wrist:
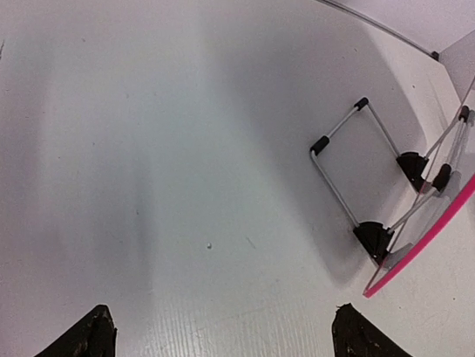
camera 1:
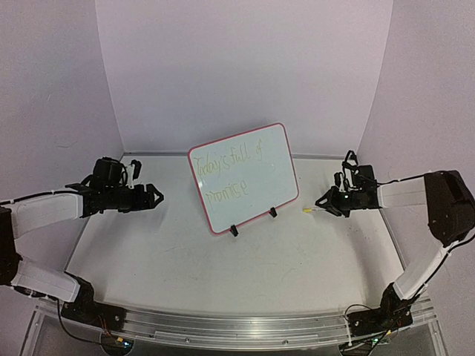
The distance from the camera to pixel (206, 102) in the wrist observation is 28 centimetres.
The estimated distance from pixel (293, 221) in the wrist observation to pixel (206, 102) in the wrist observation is 14 centimetres.
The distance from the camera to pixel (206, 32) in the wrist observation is 30 centimetres.
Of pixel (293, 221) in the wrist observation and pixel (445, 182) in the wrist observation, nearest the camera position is pixel (445, 182) in the wrist observation.
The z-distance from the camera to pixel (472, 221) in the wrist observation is 48 centimetres.
